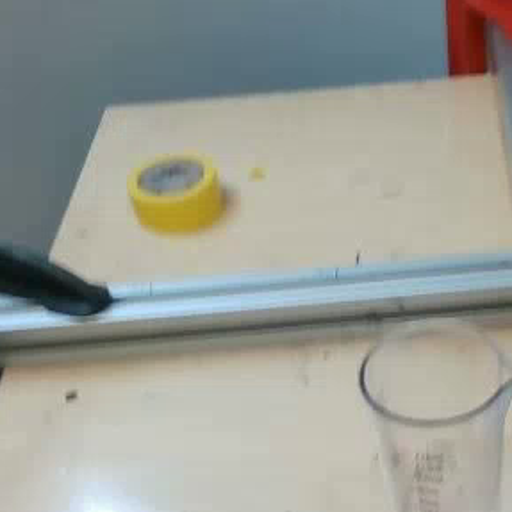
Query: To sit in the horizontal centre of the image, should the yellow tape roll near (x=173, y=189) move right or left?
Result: right
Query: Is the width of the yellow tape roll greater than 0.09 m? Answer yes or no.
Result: no
